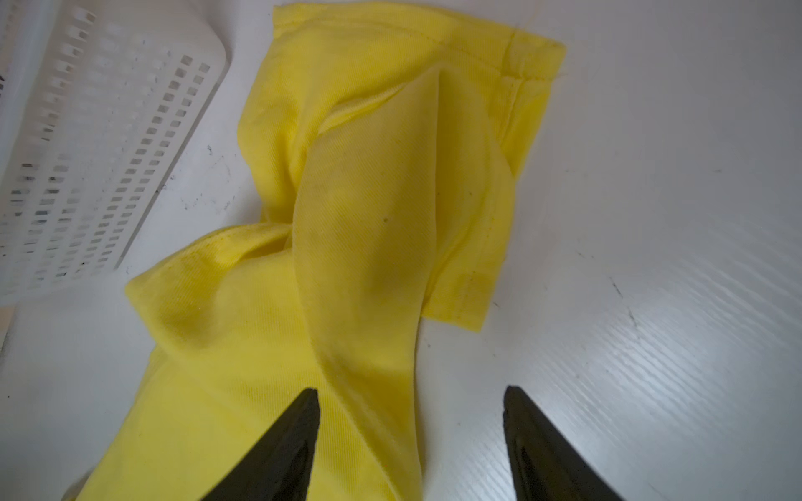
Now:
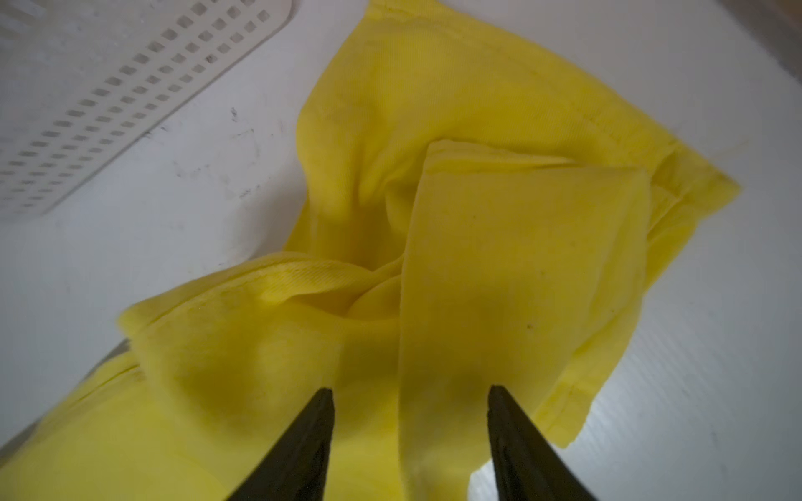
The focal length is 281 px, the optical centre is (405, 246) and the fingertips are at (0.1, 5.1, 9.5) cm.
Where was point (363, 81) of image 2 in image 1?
[273, 86]
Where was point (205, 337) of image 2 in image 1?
[174, 289]
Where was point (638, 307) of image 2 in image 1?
[511, 190]
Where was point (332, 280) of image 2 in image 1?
[259, 236]
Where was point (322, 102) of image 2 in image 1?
[249, 114]
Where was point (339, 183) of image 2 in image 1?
[268, 169]
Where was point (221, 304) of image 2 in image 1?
[182, 266]
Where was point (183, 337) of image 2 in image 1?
[158, 290]
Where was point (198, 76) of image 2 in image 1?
[178, 130]
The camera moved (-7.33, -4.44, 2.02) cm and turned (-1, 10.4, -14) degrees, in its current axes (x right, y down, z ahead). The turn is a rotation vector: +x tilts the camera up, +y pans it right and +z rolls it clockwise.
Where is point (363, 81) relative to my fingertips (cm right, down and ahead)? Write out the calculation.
Same point in image 1: (273, 86)
Lens distortion: small
Without the rotation = (273, 86) rotated by (1, -10.4, 14) degrees = (253, 27)
Shift in x = 253 - 363 = -110 px
Pixels from centre = 253 - 405 = -152 px
Depth = (focal length * move right - pixels from centre * move ahead) / shift = (281 * (-7.33) - (-152) * 2.02) / (-110) = (-2059.73 - (-307.04)) / (-110) = -1752.69 / (-110) = 15.9 cm
Right of the camera ~ -2.4 cm
Down from the camera ~ -8.7 cm
Offset = (right, down, depth) - fingertips = (-2.4, -8.7, 15.9) - (0.1, 5.1, 9.5) = (-2.5, -13.8, 6.4) cm
Is that point where the fingertips would close? no
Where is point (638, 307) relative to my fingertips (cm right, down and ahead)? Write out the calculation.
Same point in image 1: (511, 190)
Lens distortion: small
Without the rotation = (511, 190) rotated by (1, -10.4, 14) degrees = (467, 208)
Shift in x = 467 - 638 = -171 px
Pixels from centre = 467 - 405 = 62 px
Depth = (focal length * move right - pixels from centre * move ahead) / shift = (281 * (-7.33) - 62 * 2.02) / (-171) = (-2059.73 - 125.24) / (-171) = -2184.97 / (-171) = 12.8 cm
Right of the camera ~ 10.7 cm
Down from the camera ~ 2.6 cm
Offset = (right, down, depth) - fingertips = (10.7, 2.6, 12.8) - (0.1, 5.1, 9.5) = (10.6, -2.5, 3.3) cm
Is that point where the fingertips would close? no
